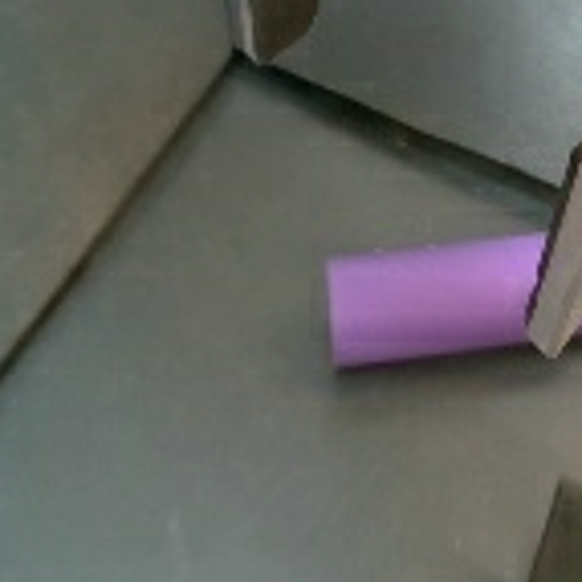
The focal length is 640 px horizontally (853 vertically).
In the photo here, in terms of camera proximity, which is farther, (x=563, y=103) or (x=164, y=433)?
(x=563, y=103)

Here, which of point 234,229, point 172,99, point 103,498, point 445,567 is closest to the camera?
point 445,567

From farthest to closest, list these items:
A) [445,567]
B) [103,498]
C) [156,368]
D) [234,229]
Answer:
[234,229], [156,368], [103,498], [445,567]

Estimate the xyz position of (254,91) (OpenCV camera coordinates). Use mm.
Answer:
(-19, -79, 340)

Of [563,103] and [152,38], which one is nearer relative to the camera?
[563,103]

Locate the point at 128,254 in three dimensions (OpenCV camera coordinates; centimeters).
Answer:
(-7.2, -1.2, 29.3)

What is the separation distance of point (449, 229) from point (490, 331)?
6.1 centimetres

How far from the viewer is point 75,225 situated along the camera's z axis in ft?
0.934

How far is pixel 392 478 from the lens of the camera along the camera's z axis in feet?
0.767

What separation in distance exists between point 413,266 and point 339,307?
1.19 inches

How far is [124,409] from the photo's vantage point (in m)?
0.257

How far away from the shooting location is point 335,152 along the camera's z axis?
0.315m

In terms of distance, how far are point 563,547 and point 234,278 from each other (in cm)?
15.7

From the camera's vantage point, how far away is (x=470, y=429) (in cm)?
24.0

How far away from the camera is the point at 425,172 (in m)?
0.304

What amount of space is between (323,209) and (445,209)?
5.7cm

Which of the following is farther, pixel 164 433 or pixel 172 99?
pixel 172 99

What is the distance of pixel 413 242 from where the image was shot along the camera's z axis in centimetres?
28.5

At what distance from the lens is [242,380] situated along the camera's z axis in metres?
0.259

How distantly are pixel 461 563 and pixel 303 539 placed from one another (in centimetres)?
5.6

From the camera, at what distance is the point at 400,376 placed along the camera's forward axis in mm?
253

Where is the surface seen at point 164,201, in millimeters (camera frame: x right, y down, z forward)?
(-58, -32, 307)

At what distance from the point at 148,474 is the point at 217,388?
0.035 m
